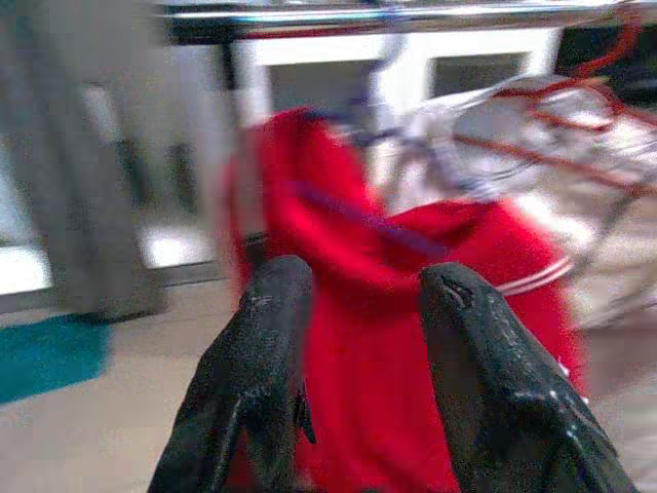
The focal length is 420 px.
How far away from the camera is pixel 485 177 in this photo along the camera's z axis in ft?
1.554

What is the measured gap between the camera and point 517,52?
93.9 centimetres

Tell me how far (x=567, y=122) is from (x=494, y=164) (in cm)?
7.9

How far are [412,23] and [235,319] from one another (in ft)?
0.913

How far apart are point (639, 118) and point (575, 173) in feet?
0.239

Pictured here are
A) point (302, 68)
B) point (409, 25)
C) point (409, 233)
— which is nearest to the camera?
point (409, 25)

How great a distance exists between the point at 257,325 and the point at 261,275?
0.015 m

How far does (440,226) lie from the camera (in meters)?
0.358

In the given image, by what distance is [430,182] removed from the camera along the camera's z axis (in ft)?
1.502

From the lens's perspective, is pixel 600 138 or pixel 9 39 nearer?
pixel 600 138

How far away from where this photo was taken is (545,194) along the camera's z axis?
46.5cm

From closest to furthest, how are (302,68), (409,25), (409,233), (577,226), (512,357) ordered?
(512,357) < (409,25) < (409,233) < (577,226) < (302,68)

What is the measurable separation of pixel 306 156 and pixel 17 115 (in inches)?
34.37

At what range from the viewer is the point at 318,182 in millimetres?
392

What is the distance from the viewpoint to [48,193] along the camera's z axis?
100.0cm

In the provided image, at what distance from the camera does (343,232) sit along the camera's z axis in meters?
0.392

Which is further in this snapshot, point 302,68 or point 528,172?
point 302,68

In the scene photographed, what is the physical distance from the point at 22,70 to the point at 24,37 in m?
0.066

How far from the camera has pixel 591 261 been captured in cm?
47.0

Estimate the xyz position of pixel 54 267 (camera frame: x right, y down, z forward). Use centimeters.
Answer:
(-73.5, 5.4, 109.1)

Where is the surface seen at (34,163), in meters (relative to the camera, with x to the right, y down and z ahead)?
(-0.694, -0.191, 0.958)

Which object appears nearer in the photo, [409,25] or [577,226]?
[409,25]

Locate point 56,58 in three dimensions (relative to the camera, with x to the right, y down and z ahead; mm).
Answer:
(-608, -411, 908)
